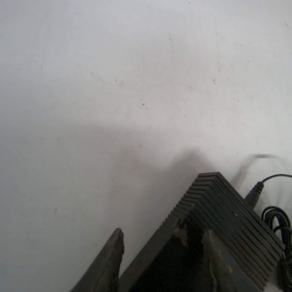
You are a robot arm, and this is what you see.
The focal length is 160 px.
<question>Give me the depth of the tilted switch near (233, 222). [cm] Round it. Format: JSON</question>
<answer>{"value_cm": 10}</answer>
<question>Distance from pixel (141, 247) to the tilted switch near (233, 222), in cm? Round it. Format: JSON</question>
<answer>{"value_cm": 6}</answer>
<question>please estimate depth for pixel (277, 210)
[cm] Round it. Format: JSON</question>
<answer>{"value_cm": 12}</answer>
<question>Give the depth of pixel (75, 219) relative to the camera. [cm] Round it. Format: JSON</question>
<answer>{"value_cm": 11}</answer>
<question>Pick the nearer of pixel (182, 43) and pixel (113, 210). Format: JSON</question>
<answer>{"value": "pixel (113, 210)"}</answer>
<question>Report the depth value at pixel (104, 231). [cm] Round it. Format: JSON</question>
<answer>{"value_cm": 11}</answer>
